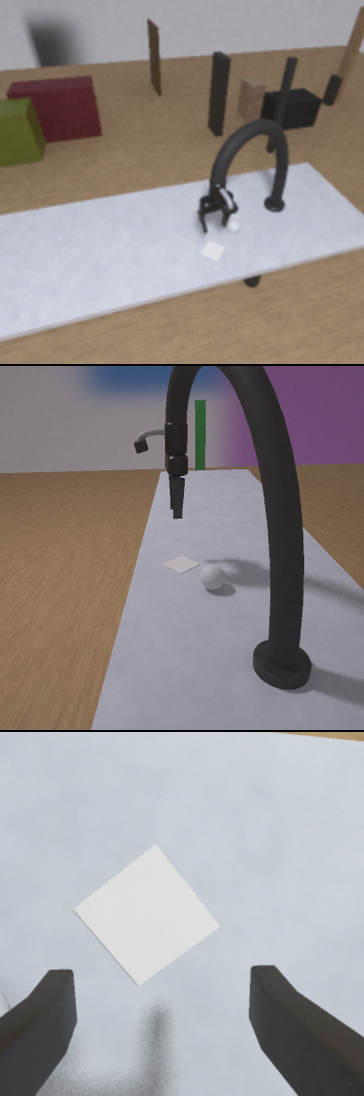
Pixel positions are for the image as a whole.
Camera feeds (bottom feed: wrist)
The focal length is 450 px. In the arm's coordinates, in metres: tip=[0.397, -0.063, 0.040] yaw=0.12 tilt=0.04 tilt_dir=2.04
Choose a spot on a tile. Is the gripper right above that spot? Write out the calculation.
Tile: at (147, 915)
Going straight down, the gripper lands at: (163, 906)
Gap right in the image ~ -0.011 m
Gap up in the image ~ -0.007 m
Image right, in the arm's axes = (cos(yaw), sin(yaw)) = (cos(0.12), sin(0.12)) = (0.993, 0.120)
Image up, in the arm's axes = (-sin(yaw), cos(yaw)) = (-0.120, 0.993)
Move = gap right * image right + gap up * image up = -0.011 * (0.993, 0.120) + (-0.007) * (-0.120, 0.993) = (-0.010, -0.008) m
Target = tip + move = (0.397, -0.063) + (-0.010, -0.008) = (0.387, -0.071) m
Length of the move = sqrt((-0.010)**2 + (-0.008)**2) = 0.013 m
Lined up (within 0.02 m)? 0.013 < 0.02, so yes
